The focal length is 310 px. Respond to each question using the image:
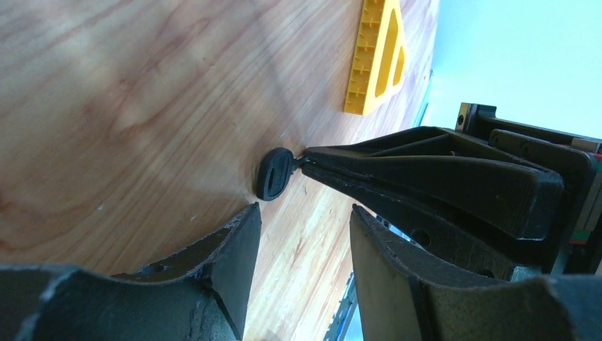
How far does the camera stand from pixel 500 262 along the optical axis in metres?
0.107

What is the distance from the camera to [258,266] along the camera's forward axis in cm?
17.2

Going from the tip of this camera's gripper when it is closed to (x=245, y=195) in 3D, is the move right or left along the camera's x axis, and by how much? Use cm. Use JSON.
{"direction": "left", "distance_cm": 2.7}

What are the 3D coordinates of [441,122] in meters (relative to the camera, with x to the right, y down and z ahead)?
(0.338, -0.128, 0.768)

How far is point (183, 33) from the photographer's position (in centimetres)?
9.2

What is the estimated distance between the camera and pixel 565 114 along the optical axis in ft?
1.990

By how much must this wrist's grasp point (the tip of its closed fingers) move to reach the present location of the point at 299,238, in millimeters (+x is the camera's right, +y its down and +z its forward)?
(-3, 29, 68)

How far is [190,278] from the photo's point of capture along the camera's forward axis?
0.064 meters

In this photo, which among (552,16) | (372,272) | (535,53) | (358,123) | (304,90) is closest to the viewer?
(372,272)

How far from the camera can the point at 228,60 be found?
11.1 centimetres

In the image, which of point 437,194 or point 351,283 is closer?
point 437,194

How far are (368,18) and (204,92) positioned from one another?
0.156 metres

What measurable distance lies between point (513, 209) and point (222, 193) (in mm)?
107

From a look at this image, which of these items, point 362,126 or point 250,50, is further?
point 362,126

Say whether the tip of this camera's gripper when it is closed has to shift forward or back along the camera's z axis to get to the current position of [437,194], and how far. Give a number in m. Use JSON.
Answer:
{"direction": "back", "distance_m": 0.020}

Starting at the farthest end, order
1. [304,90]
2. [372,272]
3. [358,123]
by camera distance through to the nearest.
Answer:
1. [358,123]
2. [304,90]
3. [372,272]

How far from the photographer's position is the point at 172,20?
0.088 metres

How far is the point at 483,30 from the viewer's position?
0.561 meters

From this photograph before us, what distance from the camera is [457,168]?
0.398 ft

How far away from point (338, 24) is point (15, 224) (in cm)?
17.8

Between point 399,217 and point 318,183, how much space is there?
85 millimetres

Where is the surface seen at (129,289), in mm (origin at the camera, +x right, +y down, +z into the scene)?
(-25, 16, 43)

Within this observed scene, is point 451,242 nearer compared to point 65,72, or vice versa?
point 65,72

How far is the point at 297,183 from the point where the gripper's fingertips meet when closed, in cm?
4.2

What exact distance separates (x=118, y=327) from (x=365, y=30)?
0.223 m

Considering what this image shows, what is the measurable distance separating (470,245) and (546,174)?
38 millimetres

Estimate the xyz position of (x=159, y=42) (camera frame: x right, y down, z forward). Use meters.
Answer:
(-0.041, -0.037, 0.086)
